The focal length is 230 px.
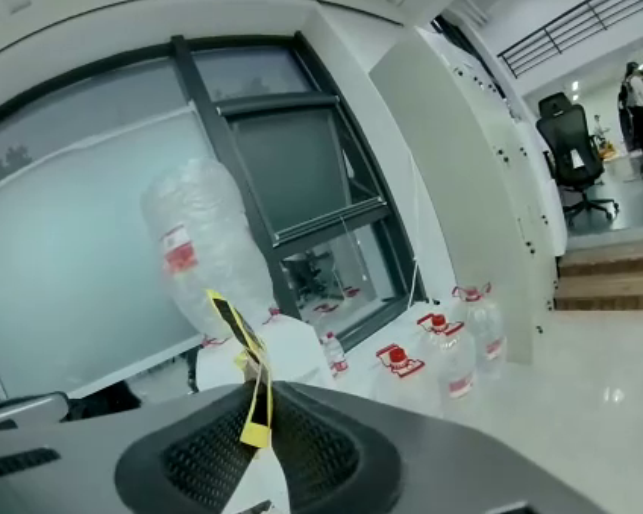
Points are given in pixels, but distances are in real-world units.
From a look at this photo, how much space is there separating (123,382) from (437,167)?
204.7 centimetres

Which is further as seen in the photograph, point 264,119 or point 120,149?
point 264,119

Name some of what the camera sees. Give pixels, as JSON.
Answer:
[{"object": "packet", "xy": [231, 326]}]

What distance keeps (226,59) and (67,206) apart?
4.813 ft

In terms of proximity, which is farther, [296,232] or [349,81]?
[349,81]

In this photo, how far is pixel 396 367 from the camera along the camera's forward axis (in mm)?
859

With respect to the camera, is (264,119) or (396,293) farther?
(396,293)

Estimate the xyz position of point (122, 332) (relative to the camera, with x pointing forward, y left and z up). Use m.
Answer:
(0.798, 0.938, -0.370)

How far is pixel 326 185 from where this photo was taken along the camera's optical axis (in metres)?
1.509

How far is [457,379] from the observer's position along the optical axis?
0.938 meters

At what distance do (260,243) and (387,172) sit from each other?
3.224 ft

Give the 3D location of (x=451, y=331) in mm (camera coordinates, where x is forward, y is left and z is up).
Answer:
(938, -565, -307)

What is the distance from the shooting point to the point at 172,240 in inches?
18.31

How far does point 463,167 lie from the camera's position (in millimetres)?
1125

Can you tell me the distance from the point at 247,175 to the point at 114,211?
718 mm

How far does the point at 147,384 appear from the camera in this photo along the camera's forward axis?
859mm

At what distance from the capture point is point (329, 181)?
1.527m

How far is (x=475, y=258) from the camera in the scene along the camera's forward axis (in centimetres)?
123.8
